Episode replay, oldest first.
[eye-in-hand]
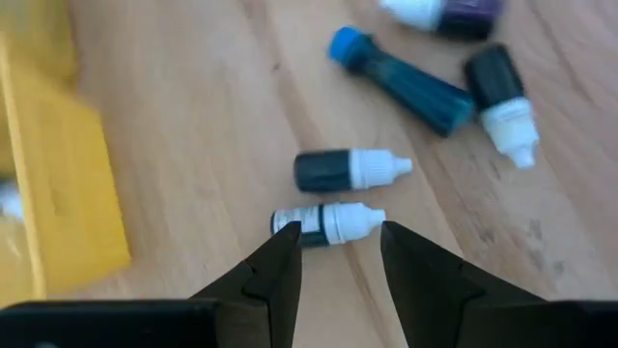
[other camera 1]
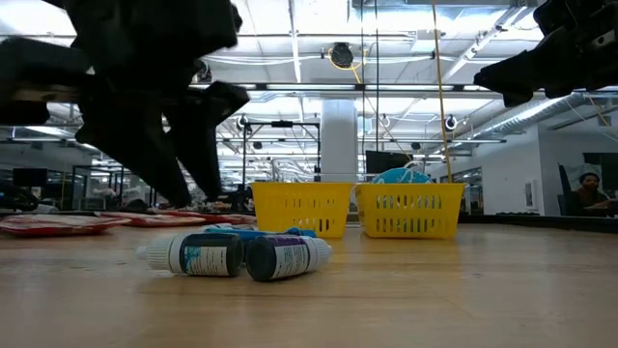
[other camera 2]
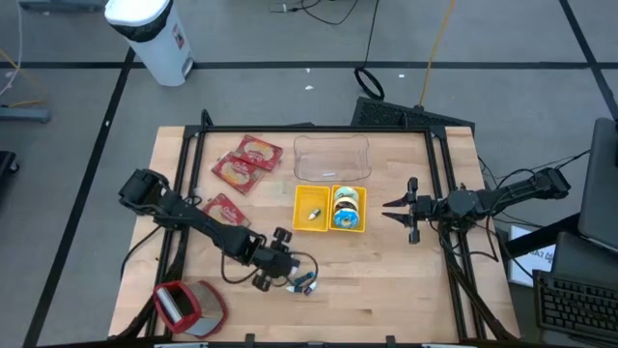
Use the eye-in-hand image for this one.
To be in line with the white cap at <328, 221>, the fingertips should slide 0.003 m to the left.
